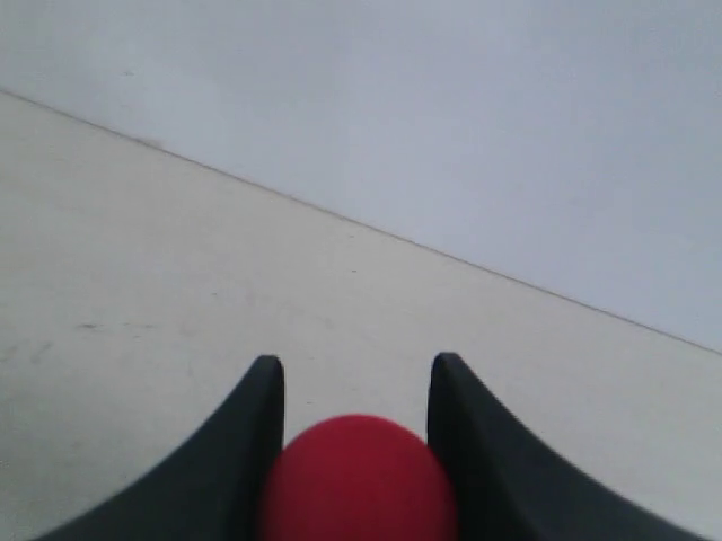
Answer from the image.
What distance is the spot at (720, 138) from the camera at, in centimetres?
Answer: 28.3 centimetres.
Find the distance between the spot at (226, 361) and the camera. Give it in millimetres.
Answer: 322 millimetres.
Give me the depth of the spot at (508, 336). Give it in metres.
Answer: 0.381 metres.
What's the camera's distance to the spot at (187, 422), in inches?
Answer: 12.0 inches.
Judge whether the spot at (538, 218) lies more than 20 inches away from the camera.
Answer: No.
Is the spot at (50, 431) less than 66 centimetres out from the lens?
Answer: Yes.
